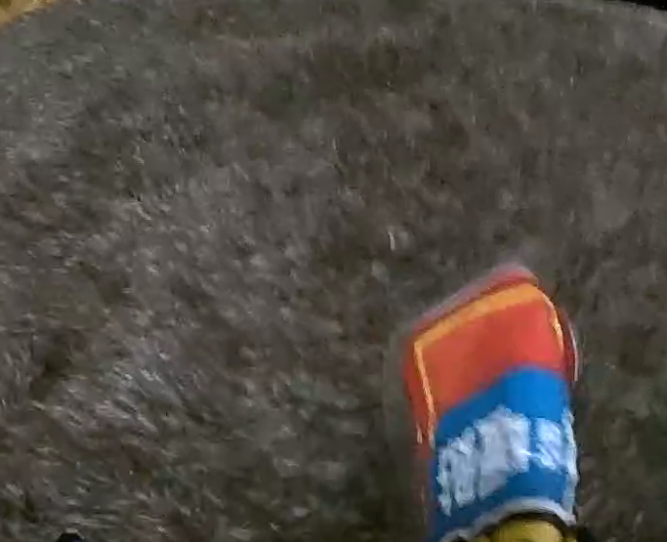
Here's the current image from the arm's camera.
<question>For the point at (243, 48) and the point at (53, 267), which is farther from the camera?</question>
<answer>point at (243, 48)</answer>
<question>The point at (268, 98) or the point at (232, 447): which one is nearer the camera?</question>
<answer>point at (232, 447)</answer>
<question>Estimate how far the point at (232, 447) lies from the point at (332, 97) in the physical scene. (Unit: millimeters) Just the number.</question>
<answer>148</answer>
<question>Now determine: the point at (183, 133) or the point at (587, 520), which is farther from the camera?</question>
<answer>point at (183, 133)</answer>
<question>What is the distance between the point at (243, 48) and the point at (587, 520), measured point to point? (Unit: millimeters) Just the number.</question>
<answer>227</answer>
